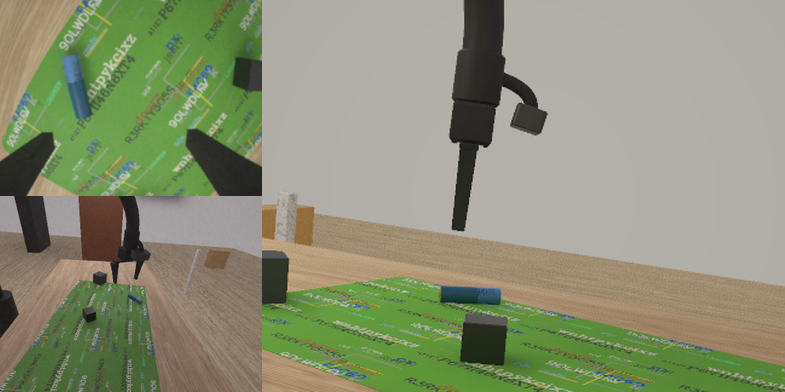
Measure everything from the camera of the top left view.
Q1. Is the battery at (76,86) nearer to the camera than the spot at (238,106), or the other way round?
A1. the battery at (76,86)

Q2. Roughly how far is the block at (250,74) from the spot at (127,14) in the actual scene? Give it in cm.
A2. 14.7 centimeters

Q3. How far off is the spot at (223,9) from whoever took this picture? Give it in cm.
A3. 17.6 centimeters

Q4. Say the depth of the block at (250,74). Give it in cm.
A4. 16.7 centimeters

